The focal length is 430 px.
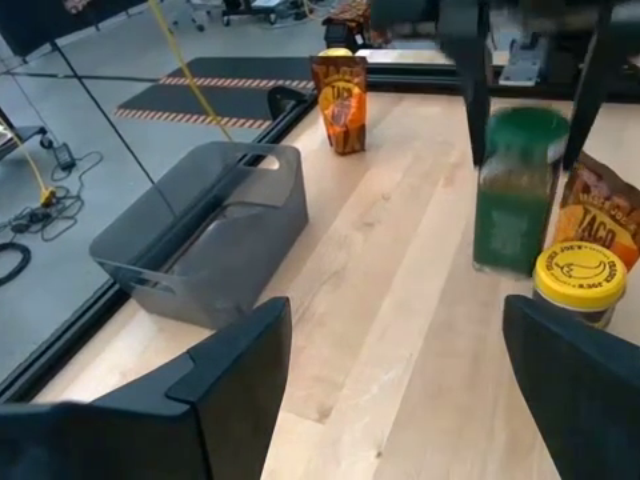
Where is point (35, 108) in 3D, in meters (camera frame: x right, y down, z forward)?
(-2.415, -1.118, 3.852)

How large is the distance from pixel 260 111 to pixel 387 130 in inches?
98.29

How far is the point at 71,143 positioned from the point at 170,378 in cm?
366.9

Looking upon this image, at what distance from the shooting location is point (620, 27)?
0.193 meters

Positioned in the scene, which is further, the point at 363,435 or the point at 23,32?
the point at 23,32

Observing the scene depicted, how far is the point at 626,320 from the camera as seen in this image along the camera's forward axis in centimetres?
32.5

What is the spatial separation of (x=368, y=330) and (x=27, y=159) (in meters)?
3.516

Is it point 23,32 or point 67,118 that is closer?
point 67,118

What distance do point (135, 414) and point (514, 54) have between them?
78.1 centimetres

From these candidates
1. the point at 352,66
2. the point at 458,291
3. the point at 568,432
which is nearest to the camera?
the point at 568,432

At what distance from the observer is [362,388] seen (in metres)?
0.331

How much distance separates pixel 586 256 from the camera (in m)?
0.246

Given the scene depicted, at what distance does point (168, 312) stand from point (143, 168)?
2.384 metres

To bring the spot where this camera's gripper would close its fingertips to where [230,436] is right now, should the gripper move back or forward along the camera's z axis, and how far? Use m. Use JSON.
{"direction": "back", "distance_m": 0.038}

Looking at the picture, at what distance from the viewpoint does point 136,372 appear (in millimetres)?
389

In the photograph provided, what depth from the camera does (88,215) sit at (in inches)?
95.50

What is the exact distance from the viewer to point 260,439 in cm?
8.5

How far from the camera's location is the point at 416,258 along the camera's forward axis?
42.4cm

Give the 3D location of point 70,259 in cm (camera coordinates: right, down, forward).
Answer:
(-119.8, 9.4, 216.2)

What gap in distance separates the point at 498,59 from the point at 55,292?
202.4 centimetres

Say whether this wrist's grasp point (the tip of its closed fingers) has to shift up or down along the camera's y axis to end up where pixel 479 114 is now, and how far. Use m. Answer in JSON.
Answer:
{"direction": "up", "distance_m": 0.092}

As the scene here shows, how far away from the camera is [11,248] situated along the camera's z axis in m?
2.332

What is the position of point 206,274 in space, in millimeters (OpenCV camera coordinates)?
(-90, 27, 352)

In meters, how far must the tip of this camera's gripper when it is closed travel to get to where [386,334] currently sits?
0.266

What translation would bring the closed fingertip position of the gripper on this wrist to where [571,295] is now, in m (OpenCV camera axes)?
(0.122, 0.011, 0.122)

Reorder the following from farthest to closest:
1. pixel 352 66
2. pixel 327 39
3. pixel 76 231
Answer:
pixel 327 39 > pixel 76 231 > pixel 352 66
